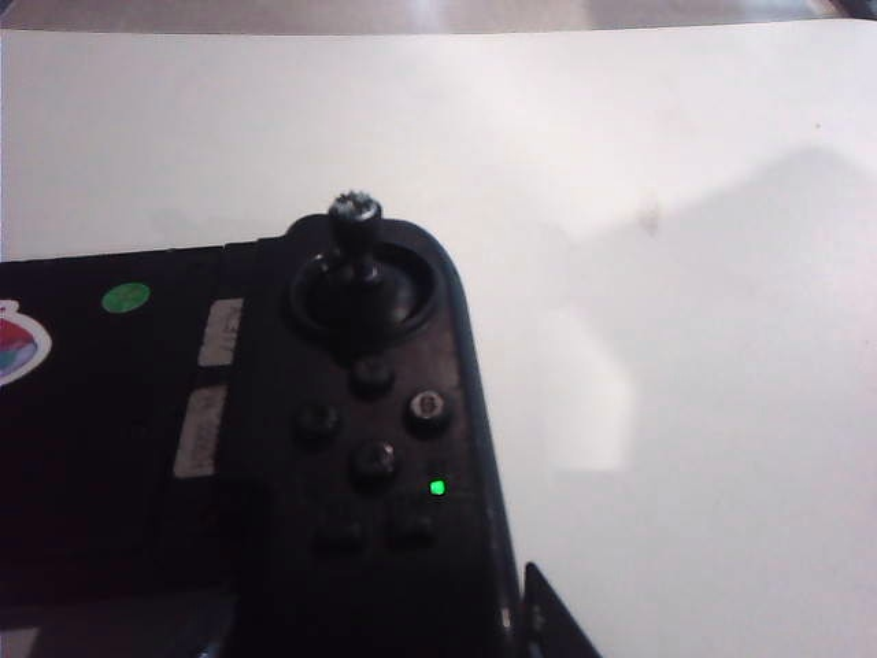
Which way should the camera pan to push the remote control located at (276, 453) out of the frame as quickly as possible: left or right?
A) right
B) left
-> A
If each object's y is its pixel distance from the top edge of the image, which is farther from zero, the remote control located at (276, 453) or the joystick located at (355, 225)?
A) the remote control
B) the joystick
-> A
